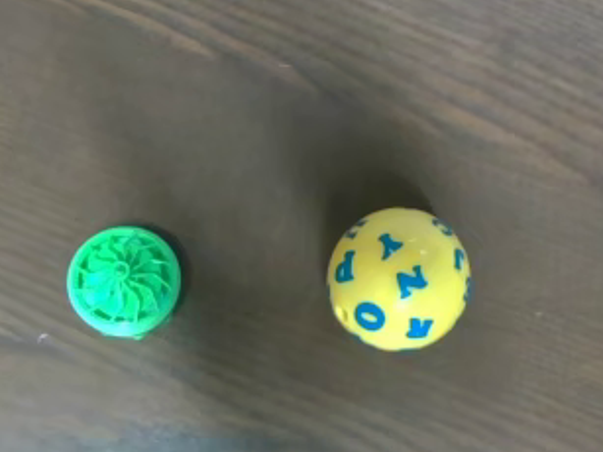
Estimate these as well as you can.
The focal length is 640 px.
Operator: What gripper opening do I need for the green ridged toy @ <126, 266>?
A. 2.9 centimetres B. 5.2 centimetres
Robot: B.
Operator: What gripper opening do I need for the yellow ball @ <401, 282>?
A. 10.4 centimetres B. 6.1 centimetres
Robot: B.
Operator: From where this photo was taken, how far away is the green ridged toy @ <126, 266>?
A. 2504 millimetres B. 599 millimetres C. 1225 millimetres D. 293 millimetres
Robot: D.
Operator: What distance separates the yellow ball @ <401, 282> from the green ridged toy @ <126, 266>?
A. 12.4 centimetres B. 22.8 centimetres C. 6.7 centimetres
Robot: A.
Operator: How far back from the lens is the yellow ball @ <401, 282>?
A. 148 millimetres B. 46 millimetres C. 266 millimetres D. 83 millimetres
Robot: C.
